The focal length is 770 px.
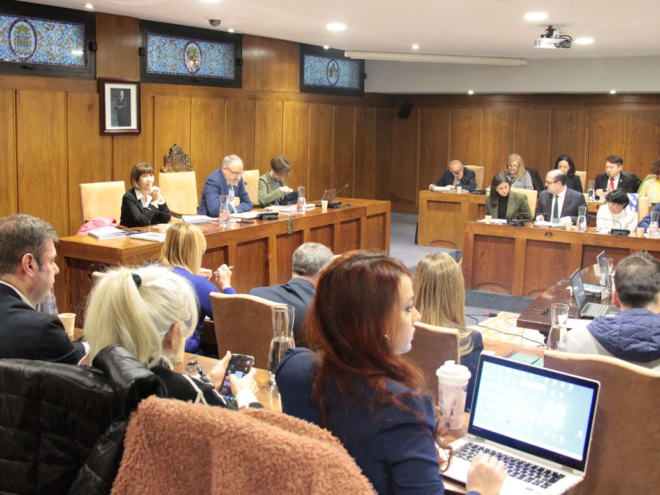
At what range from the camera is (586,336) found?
2777 mm

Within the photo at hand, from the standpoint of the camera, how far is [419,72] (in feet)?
38.7

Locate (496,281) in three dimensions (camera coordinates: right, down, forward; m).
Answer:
(1.52, 0.32, 7.09)

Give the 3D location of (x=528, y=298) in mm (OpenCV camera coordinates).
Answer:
(1765, 456, 6923)

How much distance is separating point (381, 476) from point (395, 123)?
1166 centimetres

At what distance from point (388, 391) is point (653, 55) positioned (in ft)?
33.5

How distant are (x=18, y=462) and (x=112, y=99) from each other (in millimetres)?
6282

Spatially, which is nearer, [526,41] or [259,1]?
[259,1]

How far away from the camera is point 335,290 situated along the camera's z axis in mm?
1541

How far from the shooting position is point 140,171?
5934 millimetres

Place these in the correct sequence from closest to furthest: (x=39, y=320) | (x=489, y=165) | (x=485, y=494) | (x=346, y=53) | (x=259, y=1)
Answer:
(x=485, y=494) < (x=39, y=320) < (x=259, y=1) < (x=346, y=53) < (x=489, y=165)

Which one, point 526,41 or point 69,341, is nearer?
point 69,341

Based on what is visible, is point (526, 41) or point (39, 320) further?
point (526, 41)

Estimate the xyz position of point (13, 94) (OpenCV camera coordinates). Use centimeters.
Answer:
(-265, -129, 634)

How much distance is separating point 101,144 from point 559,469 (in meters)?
6.03

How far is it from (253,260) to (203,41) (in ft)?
10.8

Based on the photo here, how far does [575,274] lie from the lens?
438 cm

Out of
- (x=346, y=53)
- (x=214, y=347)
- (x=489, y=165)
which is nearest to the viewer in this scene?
(x=214, y=347)

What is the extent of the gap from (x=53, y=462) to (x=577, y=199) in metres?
6.73

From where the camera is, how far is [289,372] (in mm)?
1605

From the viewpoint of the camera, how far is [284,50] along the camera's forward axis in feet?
31.3

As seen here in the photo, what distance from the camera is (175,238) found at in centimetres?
375

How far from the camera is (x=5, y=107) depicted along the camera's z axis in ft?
20.6
